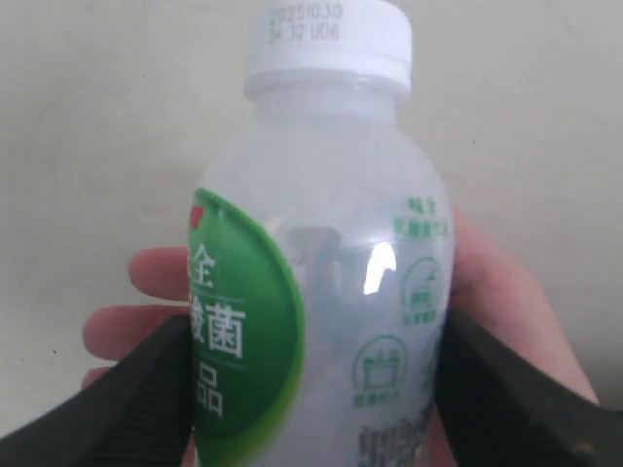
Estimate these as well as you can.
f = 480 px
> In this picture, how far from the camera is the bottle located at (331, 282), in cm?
8.9 centimeters.
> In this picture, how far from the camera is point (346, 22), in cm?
9.8 centimeters.
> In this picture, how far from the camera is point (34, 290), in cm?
27.2 centimeters.
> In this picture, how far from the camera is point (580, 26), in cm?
20.5 centimeters.
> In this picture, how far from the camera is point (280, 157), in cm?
9.6 centimeters.
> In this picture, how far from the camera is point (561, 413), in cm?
7.3 centimeters.
